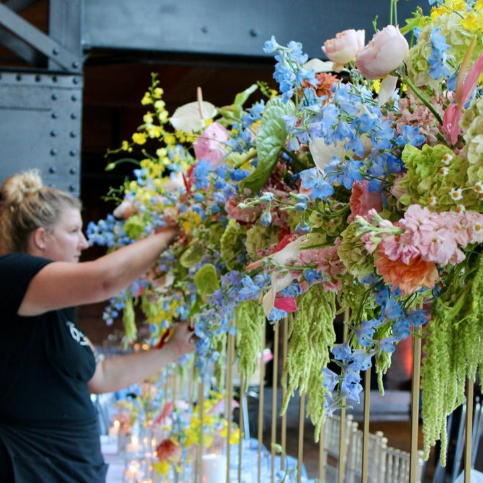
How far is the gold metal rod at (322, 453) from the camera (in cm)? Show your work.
Opposite edges: (323, 423), (321, 482)
Actual span ≈ 10.5 cm
Apparent span = √((323 - 321)² + (482 - 423)²) = 59 px
Focal length ≈ 1260 px
Depth = focal length × actual span / apparent span = 1260 × 10.5 / 59 = 224.2 cm
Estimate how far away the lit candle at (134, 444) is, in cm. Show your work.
Opposite edges: (133, 435), (133, 453)
Actual span ≈ 7.4 cm
Apparent span = 453 - 435 = 18 px
Depth = focal length × actual span / apparent span = 1260 × 7.4 / 18 = 518.0 cm
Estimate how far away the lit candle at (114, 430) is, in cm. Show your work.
Opposite edges: (115, 419), (112, 439)
Actual span ≈ 10.4 cm
Apparent span = √((115 - 112)² + (439 - 419)²) = 20 px
Depth = focal length × actual span / apparent span = 1260 × 10.4 / 20 = 655.2 cm
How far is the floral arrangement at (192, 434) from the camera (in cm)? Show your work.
Opposite edges: (155, 451), (224, 399)
Actual span ≈ 30.1 cm
Apparent span = √((224 - 155)² + (451 - 399)²) = 86 px
Depth = focal length × actual span / apparent span = 1260 × 30.1 / 86 = 441.0 cm
